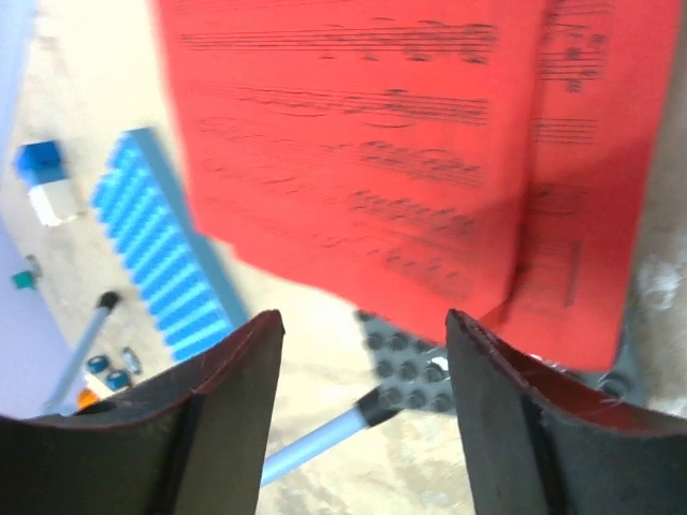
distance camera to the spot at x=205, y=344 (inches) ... 15.6
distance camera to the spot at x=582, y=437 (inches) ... 2.1
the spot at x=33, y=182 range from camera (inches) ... 20.1
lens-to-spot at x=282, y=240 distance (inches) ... 9.6
